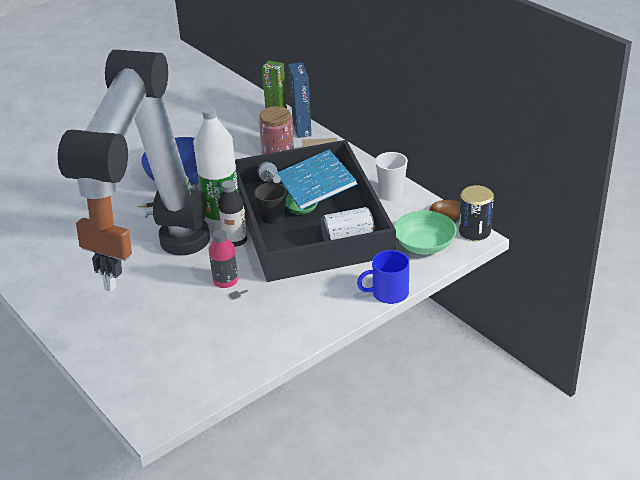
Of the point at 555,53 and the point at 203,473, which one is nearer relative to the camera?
the point at 555,53

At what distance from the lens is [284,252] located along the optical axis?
2.180 metres

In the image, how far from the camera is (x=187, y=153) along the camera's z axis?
260.8 centimetres

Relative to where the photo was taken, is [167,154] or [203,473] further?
[203,473]

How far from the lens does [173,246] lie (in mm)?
2289

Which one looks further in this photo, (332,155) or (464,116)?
(464,116)

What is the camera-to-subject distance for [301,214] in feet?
7.855

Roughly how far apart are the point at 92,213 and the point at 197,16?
204.0 centimetres

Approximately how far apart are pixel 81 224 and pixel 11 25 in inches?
66.69

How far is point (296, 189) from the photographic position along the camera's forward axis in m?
2.342

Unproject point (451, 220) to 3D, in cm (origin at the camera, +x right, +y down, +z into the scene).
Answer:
(30.2, -4.5, 229.4)

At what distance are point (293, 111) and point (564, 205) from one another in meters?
0.758

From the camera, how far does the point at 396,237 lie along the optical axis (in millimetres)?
2257

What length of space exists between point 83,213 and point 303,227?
0.550 meters

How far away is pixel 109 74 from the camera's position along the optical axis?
6.364 ft

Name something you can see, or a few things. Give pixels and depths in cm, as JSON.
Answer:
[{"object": "can", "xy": [347, 224], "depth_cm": 226.2}, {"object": "book", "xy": [316, 179], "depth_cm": 235.1}]

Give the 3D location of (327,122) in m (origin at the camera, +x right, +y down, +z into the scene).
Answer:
(0.025, -0.391, 3.326)

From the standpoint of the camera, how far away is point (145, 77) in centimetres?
192.4
